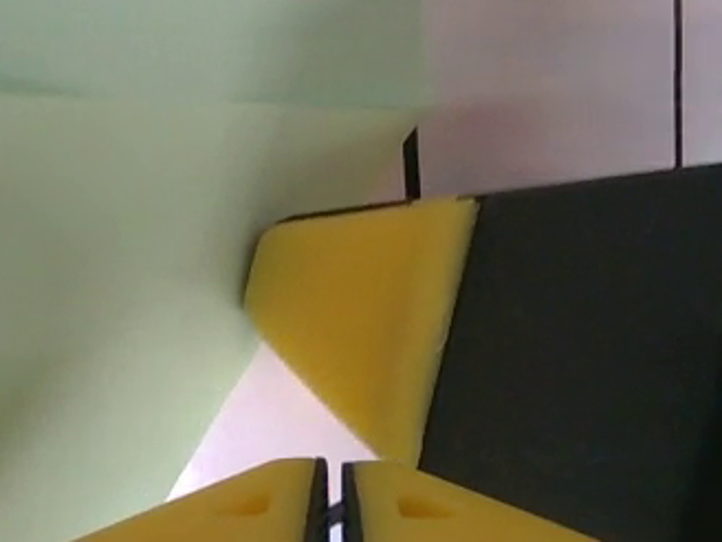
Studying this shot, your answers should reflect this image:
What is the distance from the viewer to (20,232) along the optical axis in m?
0.11

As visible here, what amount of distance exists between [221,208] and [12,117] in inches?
1.35

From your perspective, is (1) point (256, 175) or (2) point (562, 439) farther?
(1) point (256, 175)

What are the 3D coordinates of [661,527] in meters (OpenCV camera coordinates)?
(0.032, 0.027, 0.099)

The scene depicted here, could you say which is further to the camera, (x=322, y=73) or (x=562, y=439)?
(x=322, y=73)

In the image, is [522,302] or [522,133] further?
[522,133]

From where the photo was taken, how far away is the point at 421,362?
0.351 feet

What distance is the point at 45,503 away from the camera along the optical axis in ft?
0.38

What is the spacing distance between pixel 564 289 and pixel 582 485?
0.072 ft

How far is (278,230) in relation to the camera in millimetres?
129

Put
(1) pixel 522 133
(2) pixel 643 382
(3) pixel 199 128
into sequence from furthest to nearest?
(1) pixel 522 133, (3) pixel 199 128, (2) pixel 643 382

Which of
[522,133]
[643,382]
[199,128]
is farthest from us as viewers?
[522,133]

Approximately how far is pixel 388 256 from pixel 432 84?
0.06m

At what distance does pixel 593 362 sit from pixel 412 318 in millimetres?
21

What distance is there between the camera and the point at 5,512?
113 mm

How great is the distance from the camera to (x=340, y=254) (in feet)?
0.39

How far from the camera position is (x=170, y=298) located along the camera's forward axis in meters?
0.12

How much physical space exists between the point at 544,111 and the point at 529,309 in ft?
0.29

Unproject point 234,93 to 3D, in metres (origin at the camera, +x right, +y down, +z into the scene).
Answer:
(-0.019, -0.026, 0.127)

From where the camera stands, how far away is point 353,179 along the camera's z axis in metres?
0.15

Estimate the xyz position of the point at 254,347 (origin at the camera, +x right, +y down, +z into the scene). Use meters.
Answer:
(-0.017, 0.012, 0.137)

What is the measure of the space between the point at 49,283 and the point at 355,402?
4.2 centimetres

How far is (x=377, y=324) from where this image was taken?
0.367 ft
